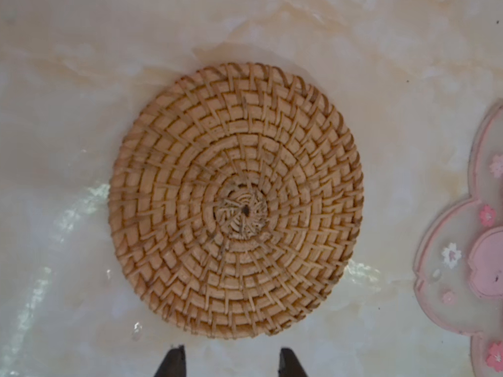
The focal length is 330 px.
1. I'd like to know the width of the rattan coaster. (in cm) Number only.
10.7
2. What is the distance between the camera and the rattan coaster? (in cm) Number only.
13.7
